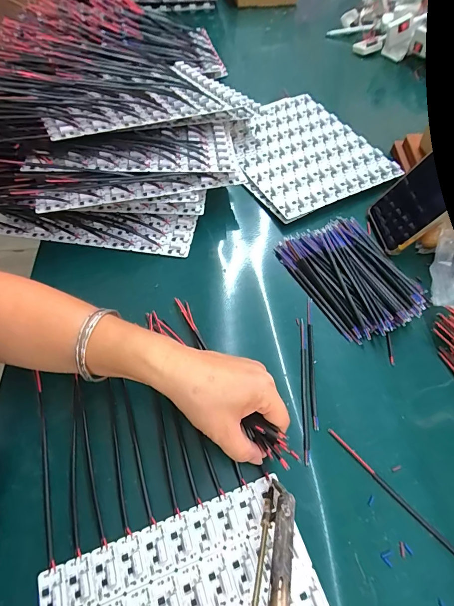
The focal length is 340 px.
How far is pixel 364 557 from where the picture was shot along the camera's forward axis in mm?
271

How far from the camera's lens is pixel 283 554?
0.221 meters

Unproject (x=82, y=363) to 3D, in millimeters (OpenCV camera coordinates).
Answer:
(-116, 49, 275)

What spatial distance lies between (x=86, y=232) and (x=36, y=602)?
0.357 m

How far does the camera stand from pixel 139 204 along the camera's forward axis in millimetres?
418

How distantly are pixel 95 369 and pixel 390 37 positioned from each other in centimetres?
78.2

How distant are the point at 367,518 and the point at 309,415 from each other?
0.092 meters

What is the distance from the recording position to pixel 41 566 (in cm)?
26.6

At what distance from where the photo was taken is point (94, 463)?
12.05 inches

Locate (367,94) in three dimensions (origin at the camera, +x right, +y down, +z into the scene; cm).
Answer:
(30.4, -45.1, 74.2)

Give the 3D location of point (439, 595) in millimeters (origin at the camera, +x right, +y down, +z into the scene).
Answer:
(160, 220, 259)

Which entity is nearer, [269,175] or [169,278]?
[169,278]

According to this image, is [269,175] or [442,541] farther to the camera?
[269,175]

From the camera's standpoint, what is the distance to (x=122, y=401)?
1.082ft

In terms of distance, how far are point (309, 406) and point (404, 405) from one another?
0.094 metres

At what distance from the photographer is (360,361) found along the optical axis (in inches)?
14.01

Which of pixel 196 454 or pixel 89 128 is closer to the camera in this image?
pixel 196 454

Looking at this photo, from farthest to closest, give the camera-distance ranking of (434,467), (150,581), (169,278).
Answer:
1. (169,278)
2. (434,467)
3. (150,581)

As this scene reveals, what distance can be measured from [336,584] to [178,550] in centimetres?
12.3

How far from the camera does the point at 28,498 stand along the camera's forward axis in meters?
0.289

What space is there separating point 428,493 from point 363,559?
78 mm

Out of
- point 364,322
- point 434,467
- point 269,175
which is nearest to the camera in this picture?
point 434,467

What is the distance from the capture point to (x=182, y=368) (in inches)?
10.31
